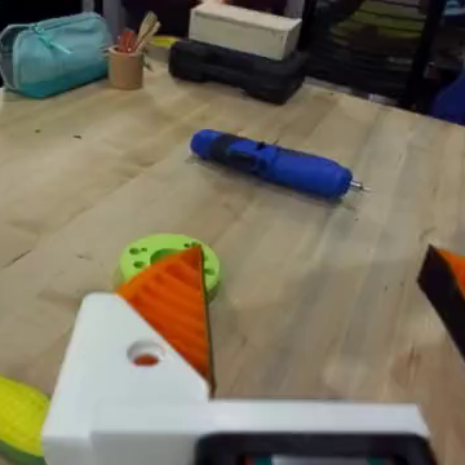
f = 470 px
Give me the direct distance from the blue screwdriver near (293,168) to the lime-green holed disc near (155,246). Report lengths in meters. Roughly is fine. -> ~0.23 m
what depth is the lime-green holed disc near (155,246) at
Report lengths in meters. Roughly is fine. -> ~0.43 m
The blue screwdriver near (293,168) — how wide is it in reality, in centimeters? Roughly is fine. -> ~4 cm
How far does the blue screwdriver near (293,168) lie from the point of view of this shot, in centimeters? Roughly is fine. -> ~57 cm
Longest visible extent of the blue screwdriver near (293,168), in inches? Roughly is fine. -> ~9 in
